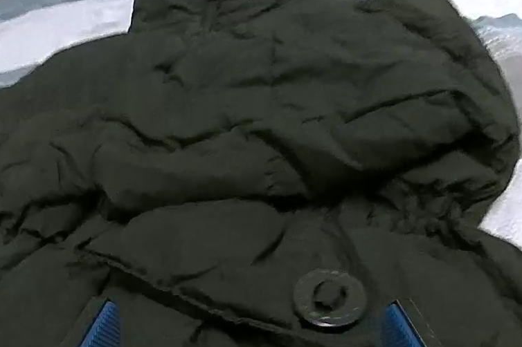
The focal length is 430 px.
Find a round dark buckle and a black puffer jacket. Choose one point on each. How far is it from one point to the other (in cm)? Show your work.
Round dark buckle: at (328, 298), depth ≈ 15.0 cm
Black puffer jacket: at (270, 127), depth ≈ 23.2 cm
Offset in the image plane ≈ 7.6 cm
Depth offset = 23.2 - 15.0 = 8.2 cm
Distance = √(offset in the image plane² + depth offset²) = √(7.6² + 8.2²) = 11.2 cm
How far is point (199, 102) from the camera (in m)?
0.268
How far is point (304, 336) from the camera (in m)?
0.145
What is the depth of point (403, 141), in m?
0.211
